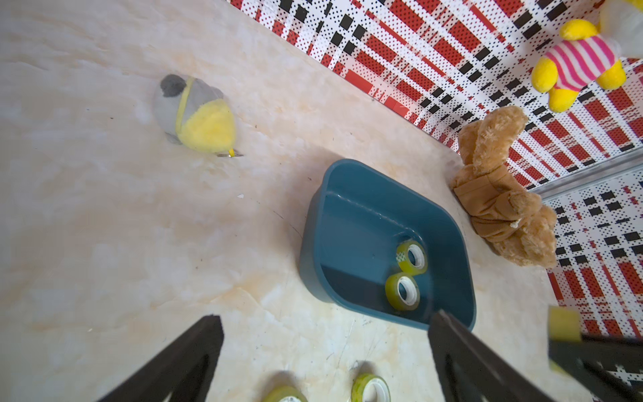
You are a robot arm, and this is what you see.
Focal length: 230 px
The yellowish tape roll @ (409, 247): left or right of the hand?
right

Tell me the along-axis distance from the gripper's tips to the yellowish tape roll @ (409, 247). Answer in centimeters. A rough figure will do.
22 cm

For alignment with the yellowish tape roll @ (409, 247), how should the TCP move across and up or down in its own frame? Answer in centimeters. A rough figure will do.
13 cm right, 13 cm down

